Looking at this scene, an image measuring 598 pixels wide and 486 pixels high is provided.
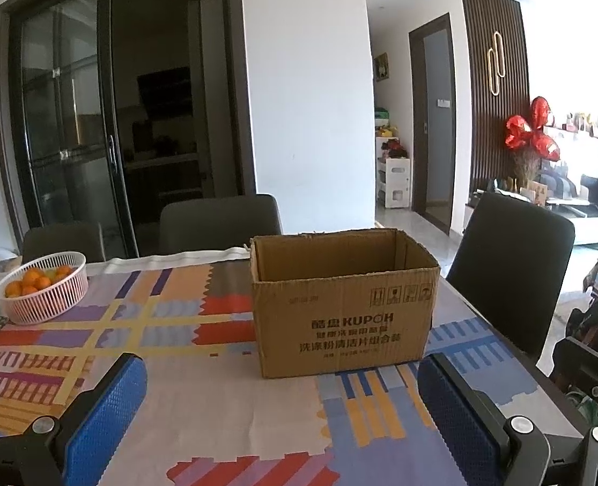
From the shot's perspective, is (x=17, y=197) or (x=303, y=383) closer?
(x=303, y=383)

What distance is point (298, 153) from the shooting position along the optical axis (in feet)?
5.075

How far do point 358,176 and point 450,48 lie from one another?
1.883m

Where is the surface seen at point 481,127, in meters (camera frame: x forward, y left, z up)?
(2.296, -1.500, 0.962)

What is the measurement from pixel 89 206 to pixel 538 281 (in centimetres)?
209.6

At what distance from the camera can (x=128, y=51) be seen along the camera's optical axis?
1455 millimetres

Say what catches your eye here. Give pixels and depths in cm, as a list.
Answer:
- round pink slatted plastic basket (42,292): 51.8 cm
- corrugated cardboard box (342,305): 37.9 cm
- table (233,434): 33.0 cm
- cloth (200,326): 54.0 cm

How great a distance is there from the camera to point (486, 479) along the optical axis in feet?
0.186

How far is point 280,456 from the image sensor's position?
0.984ft

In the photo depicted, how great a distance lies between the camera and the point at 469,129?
92.27 inches

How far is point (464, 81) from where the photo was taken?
226.8 cm

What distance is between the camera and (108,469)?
10.27 inches

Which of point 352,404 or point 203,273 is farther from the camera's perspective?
point 203,273

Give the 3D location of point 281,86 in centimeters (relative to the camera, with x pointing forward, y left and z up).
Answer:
(142.2, 7.3, 73.5)

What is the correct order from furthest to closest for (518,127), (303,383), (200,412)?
1. (518,127)
2. (303,383)
3. (200,412)

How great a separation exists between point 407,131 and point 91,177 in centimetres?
330.8

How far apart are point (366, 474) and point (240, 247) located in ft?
2.528

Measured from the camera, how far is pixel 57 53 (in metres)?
1.271
